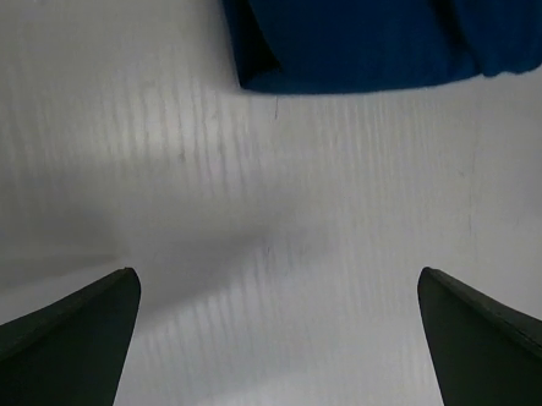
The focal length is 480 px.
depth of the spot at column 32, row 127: 14.6 centimeters
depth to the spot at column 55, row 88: 14.7 centimeters
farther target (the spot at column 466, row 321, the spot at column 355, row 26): the spot at column 355, row 26
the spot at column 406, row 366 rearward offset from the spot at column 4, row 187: 7.6 centimeters
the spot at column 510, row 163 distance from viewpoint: 22.9 centimeters
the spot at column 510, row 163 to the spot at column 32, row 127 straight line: 20.5 centimeters
